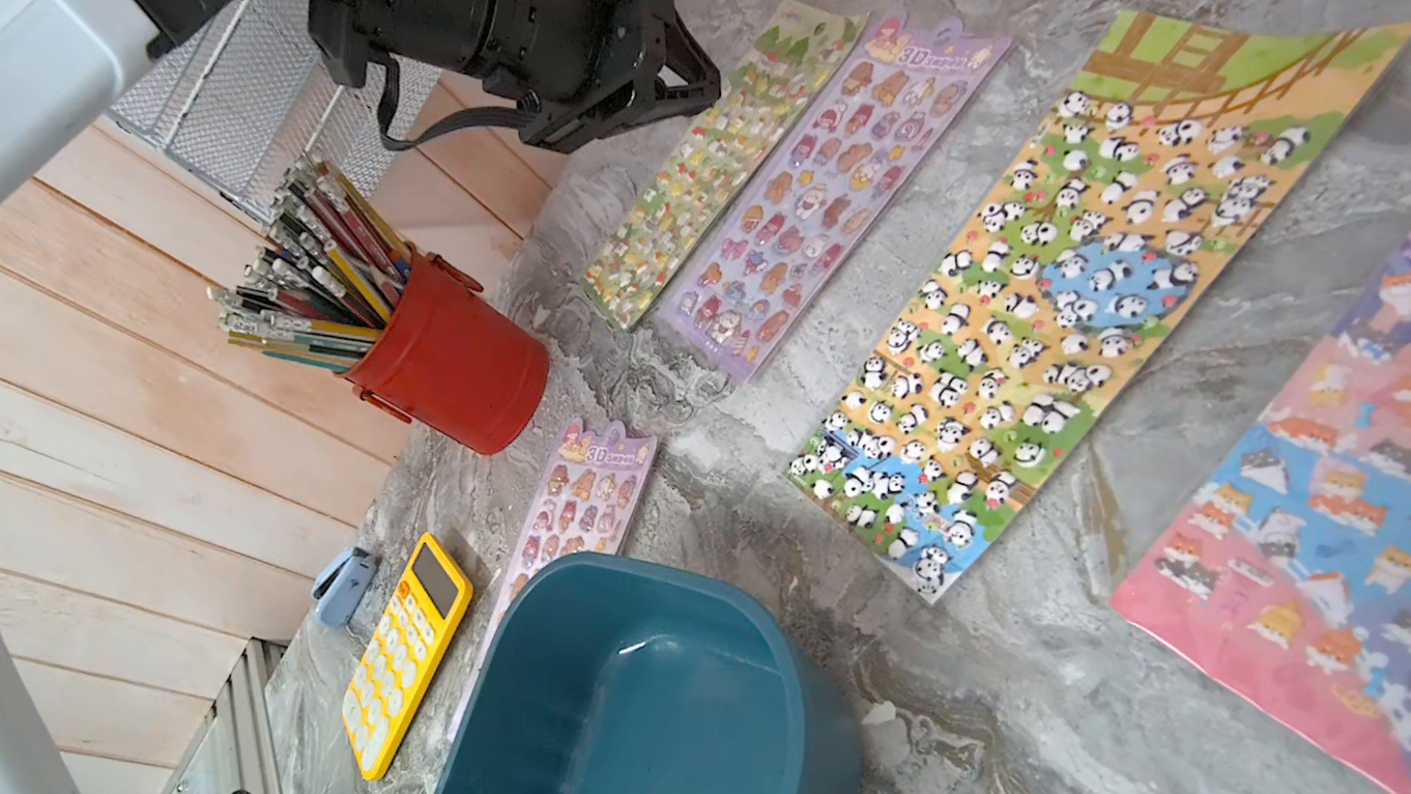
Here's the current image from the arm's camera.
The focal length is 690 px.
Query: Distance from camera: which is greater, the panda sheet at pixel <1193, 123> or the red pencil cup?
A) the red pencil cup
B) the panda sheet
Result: A
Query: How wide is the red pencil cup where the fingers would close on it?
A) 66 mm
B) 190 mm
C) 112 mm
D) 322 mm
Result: C
